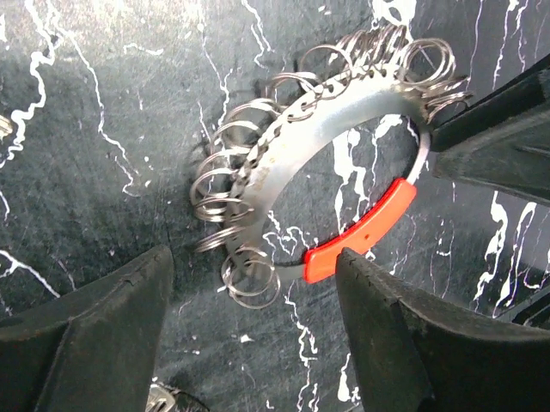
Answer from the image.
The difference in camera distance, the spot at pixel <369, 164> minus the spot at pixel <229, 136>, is forty-five millimetres.
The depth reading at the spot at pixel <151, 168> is one hundred thirty-six millimetres.
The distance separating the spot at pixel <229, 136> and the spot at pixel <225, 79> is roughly twenty-two millimetres.
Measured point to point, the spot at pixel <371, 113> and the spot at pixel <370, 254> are eighty millimetres apart.
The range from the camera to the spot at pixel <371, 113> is one hundred eighty-five millimetres.
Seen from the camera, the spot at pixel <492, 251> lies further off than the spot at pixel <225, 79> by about one hundred fifty millimetres.
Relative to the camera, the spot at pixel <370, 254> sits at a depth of two hundred sixteen millimetres.
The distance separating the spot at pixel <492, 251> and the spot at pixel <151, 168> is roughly two hundred sixty-eight millimetres.
